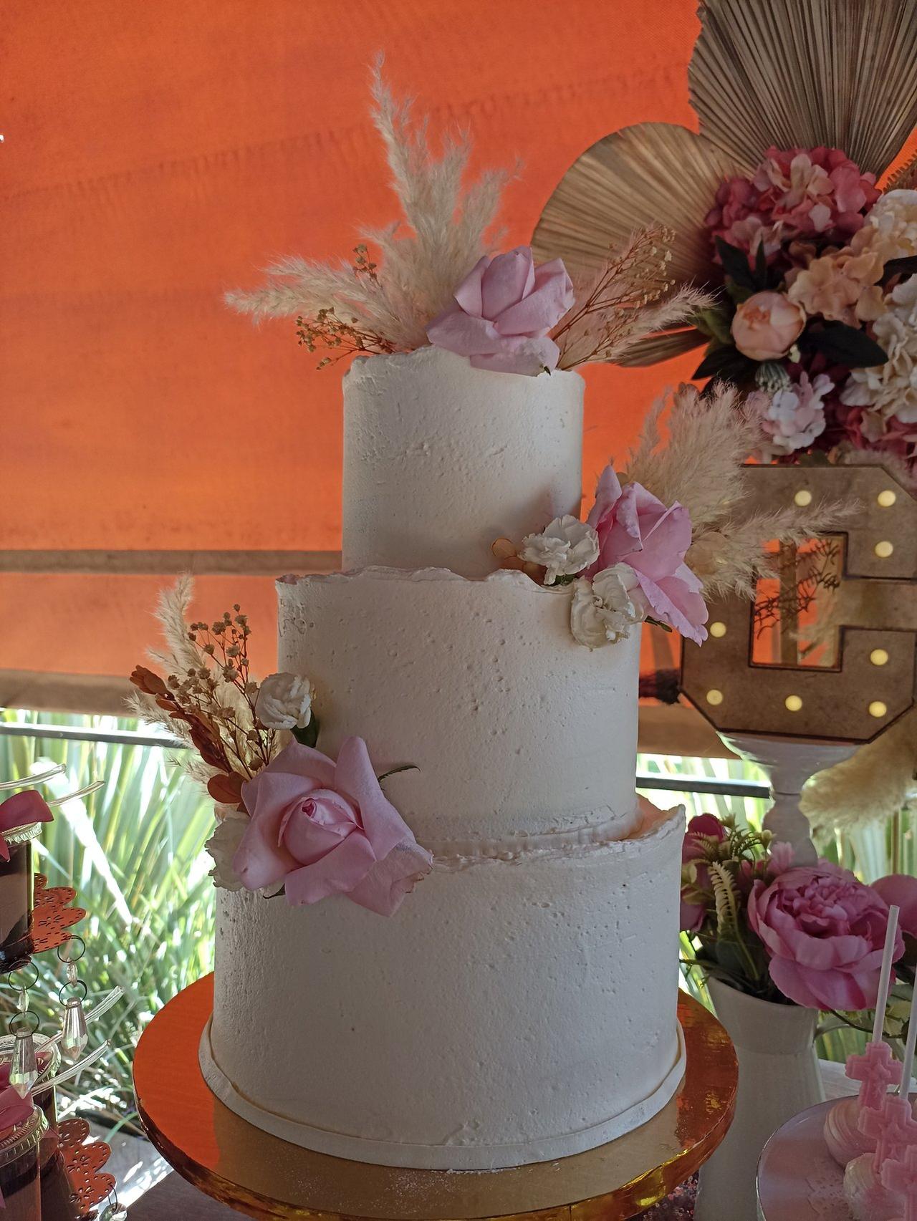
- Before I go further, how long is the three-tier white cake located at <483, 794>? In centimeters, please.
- I'd guess 39.4 centimeters.
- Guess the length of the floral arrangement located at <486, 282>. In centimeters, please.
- I make the floral arrangement located at <486, 282> about 24.4 centimeters.
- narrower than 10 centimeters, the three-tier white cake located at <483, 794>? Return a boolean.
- False
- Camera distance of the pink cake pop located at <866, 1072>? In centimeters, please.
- 62.0 centimeters or so.
